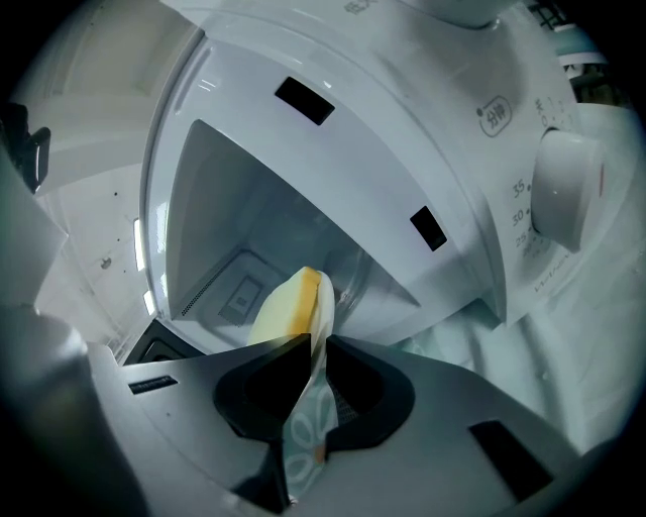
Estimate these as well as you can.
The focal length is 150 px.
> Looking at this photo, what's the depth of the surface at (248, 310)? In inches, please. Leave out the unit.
12.5
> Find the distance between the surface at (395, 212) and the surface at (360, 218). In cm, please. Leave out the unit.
1.6
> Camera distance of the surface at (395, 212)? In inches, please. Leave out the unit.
2.5
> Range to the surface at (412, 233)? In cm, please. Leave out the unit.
6.6
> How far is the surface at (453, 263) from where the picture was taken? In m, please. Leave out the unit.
0.070
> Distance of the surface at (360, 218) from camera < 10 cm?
yep
